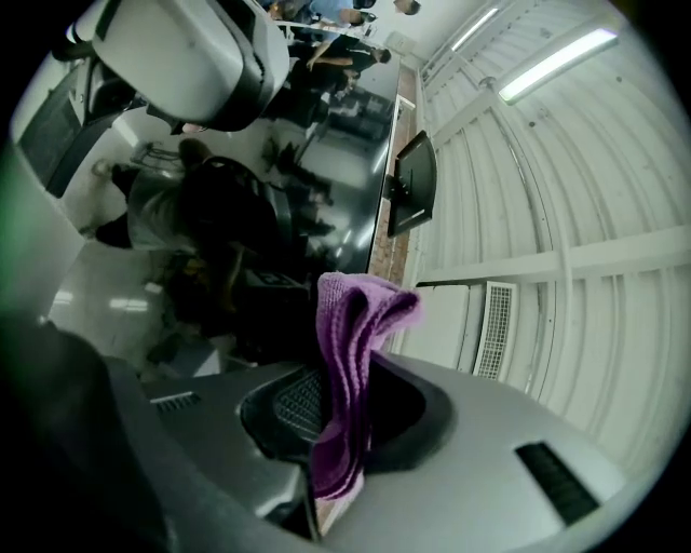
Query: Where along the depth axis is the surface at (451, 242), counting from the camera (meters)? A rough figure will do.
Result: It's about 1.36 meters away.
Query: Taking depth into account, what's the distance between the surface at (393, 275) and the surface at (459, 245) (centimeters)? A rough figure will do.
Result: ~65 centimeters
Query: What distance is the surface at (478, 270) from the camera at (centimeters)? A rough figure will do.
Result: About 86 centimeters from the camera.
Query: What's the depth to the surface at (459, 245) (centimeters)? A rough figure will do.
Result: Approximately 127 centimeters.
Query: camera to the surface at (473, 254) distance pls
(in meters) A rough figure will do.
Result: The surface at (473, 254) sits about 1.12 meters away.
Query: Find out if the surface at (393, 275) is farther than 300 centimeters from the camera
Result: No.
